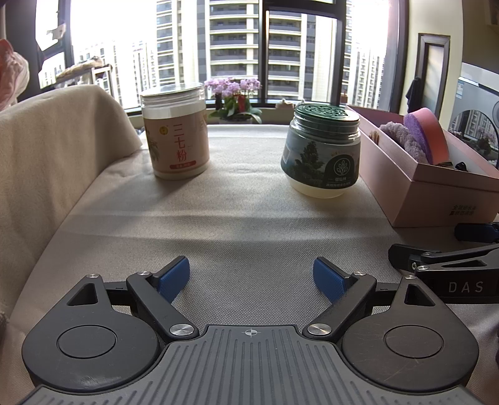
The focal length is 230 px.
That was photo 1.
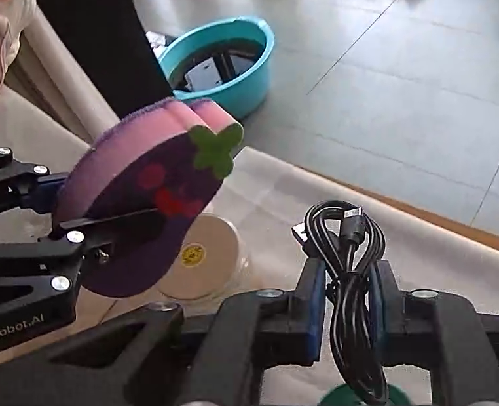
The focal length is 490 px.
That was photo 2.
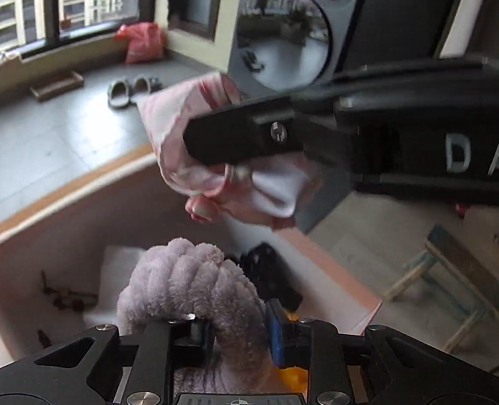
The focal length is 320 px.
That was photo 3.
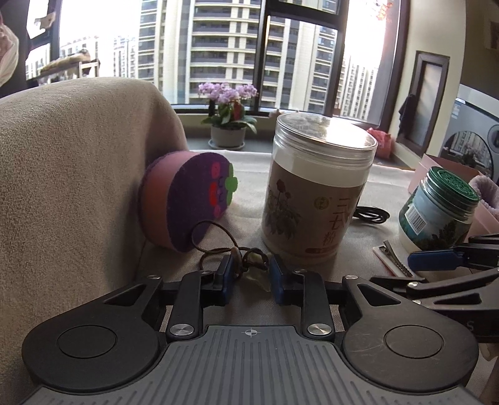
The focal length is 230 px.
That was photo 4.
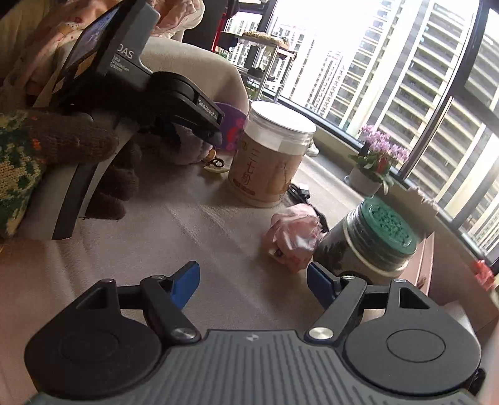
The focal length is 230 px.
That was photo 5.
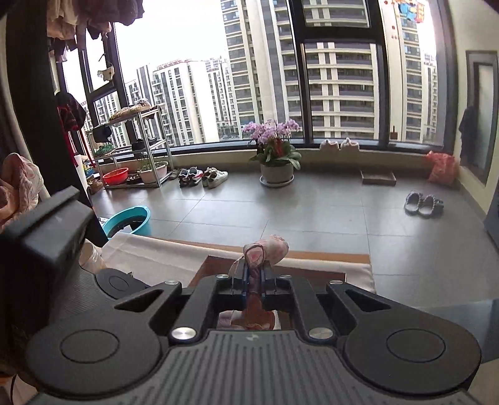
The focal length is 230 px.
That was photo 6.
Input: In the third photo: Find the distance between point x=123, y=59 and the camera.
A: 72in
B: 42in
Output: A
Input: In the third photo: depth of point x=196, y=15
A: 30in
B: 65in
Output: B
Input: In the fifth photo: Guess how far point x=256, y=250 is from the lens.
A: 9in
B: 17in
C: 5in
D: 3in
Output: A
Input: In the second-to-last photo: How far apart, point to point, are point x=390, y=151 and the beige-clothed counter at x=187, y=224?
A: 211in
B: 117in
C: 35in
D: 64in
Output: D
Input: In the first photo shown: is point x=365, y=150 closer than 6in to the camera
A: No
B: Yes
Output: A
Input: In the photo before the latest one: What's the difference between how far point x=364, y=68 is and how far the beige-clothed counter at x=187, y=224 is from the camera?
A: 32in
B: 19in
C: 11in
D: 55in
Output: D
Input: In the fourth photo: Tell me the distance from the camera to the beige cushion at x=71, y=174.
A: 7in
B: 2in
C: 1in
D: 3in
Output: D
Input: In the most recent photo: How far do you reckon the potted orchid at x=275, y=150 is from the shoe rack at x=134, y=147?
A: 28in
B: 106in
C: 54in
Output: C
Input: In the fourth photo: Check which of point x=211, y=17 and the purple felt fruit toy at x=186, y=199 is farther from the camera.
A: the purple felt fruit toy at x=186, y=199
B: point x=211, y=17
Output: B
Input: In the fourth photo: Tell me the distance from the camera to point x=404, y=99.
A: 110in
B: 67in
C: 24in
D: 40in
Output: B
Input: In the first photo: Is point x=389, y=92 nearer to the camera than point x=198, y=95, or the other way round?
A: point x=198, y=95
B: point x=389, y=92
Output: A
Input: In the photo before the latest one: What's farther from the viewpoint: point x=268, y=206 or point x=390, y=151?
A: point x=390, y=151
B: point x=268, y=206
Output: A
